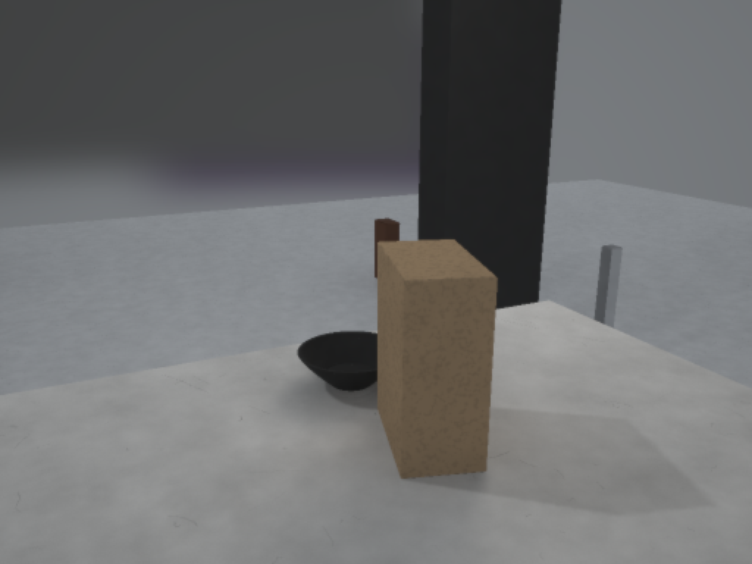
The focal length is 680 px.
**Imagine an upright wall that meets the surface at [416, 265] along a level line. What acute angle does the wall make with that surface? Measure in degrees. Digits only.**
90

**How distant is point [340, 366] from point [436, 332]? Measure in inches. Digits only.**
7.7

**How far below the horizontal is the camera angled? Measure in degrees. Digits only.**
17

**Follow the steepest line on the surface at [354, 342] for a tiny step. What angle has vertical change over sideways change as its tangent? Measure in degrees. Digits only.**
49

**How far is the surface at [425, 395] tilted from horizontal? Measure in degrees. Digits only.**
90

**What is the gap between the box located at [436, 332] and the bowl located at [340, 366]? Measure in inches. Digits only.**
0.3

